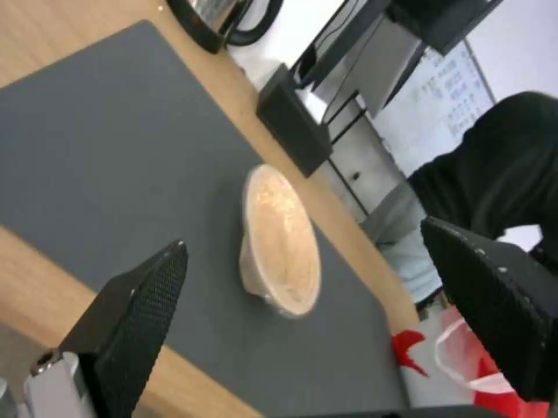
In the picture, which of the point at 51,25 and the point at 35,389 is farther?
the point at 51,25

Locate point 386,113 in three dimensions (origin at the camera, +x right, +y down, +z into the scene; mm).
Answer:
(1063, -732, 2765)

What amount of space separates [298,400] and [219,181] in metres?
0.268

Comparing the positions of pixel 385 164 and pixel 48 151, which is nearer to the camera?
pixel 48 151

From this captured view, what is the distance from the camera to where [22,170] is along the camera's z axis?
0.240 metres

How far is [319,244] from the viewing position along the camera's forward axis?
652 millimetres

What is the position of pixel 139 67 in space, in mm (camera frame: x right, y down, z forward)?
(-212, -167, 429)

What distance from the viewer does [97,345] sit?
0.068m

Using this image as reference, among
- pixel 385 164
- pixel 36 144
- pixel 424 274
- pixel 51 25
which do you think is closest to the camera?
pixel 36 144

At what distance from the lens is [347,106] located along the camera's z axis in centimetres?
294.6

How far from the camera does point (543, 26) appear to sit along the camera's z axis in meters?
2.368

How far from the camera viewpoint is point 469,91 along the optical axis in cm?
255.9

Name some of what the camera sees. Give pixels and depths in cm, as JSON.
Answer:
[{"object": "round beige-brown bowl", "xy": [282, 243], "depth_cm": 46.2}]

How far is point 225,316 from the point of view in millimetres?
342

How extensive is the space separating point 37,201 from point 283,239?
0.315 m

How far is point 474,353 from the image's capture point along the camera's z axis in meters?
0.550

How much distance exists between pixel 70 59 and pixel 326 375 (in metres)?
0.472

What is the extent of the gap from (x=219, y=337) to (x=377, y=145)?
3114 millimetres
